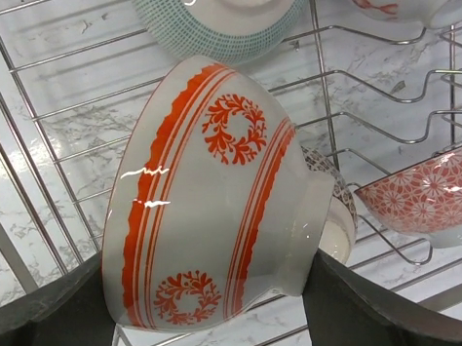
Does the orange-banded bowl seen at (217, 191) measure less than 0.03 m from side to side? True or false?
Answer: False.
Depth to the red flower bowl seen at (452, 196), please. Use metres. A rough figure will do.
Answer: 0.22 m.
